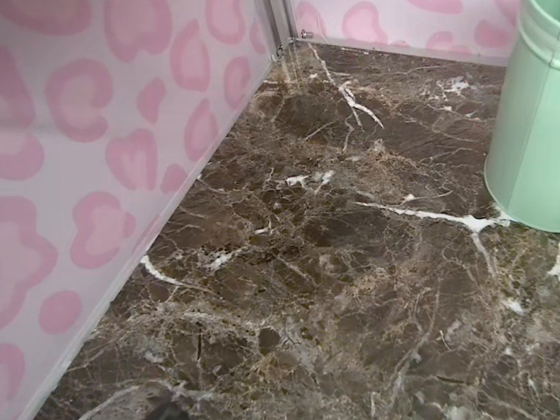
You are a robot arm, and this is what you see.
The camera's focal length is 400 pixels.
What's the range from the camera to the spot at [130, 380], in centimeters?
31.2 cm
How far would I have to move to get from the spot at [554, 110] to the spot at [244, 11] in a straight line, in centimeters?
37.3 cm
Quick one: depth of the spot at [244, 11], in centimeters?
47.9 cm
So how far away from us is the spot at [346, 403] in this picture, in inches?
10.1 in
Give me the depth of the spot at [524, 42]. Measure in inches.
8.1 in
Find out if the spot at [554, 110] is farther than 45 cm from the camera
no
